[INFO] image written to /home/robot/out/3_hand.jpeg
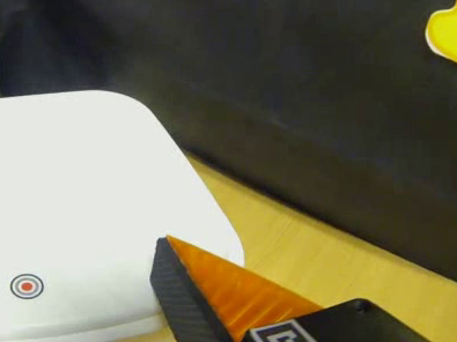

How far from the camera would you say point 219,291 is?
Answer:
12.0 centimetres
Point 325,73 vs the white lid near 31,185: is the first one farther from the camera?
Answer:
yes
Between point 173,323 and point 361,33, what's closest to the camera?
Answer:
point 173,323
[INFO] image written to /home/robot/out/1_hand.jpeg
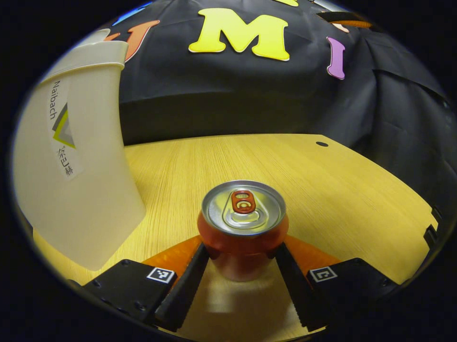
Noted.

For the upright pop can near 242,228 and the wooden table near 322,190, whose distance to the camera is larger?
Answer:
the wooden table
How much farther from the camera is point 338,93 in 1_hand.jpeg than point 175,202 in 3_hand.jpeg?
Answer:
28.6 centimetres
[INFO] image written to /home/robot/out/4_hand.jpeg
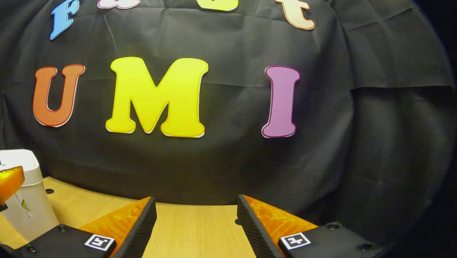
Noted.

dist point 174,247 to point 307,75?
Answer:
84.7 centimetres
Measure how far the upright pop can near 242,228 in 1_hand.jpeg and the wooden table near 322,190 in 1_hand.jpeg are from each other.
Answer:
24.5 centimetres
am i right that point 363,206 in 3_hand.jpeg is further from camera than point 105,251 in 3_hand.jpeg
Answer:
yes
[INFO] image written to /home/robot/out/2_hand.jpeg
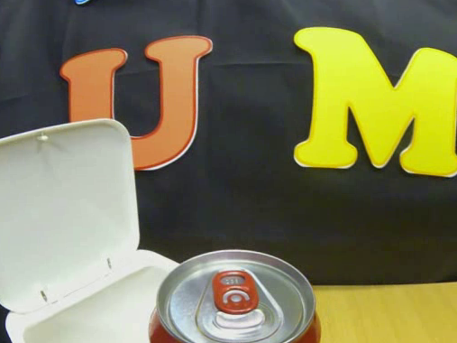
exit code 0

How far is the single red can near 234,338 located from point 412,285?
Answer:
73.0 centimetres
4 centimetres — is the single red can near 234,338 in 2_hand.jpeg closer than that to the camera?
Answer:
no
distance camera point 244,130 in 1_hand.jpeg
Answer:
54.5 centimetres
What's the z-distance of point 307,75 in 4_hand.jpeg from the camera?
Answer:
65.0 centimetres
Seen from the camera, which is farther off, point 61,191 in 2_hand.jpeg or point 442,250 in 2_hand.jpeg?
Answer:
point 442,250 in 2_hand.jpeg
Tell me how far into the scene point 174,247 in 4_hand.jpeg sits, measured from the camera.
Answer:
39.5 centimetres
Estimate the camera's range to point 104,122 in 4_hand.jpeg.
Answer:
51.9 centimetres
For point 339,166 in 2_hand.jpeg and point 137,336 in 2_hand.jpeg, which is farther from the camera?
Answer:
point 339,166 in 2_hand.jpeg
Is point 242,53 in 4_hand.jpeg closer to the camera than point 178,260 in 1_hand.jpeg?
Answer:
no
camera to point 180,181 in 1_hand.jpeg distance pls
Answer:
29.4 centimetres
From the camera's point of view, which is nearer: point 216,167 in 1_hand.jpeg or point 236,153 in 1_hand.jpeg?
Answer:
point 216,167 in 1_hand.jpeg
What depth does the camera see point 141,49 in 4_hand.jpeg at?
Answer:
52.1 centimetres
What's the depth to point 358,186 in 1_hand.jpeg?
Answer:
25.8 centimetres
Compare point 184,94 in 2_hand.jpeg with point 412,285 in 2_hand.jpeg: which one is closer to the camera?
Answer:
point 184,94 in 2_hand.jpeg
